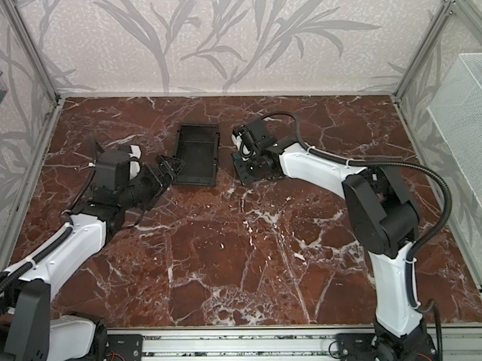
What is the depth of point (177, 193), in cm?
100.3
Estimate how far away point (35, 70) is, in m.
1.14
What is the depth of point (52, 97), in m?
1.24
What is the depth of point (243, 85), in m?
1.25
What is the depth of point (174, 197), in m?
0.99
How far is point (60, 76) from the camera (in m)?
1.21
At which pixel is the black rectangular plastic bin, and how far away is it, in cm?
(180, 169), 81.7 cm
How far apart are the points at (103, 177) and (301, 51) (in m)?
0.77
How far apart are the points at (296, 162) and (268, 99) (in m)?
0.56
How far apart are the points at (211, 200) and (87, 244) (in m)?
0.46
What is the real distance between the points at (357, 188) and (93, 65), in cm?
92.5
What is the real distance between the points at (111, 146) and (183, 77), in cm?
33.2
